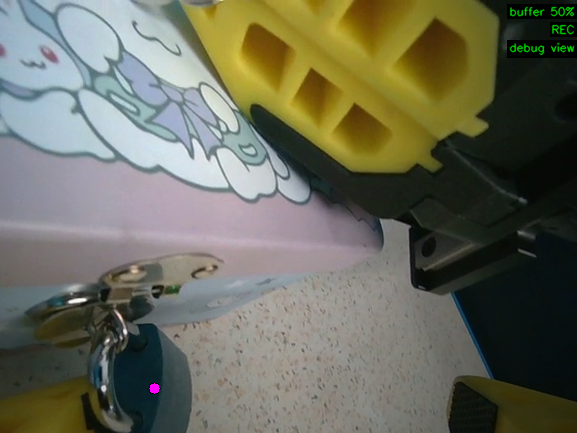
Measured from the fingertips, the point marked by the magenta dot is 0.03 m away.
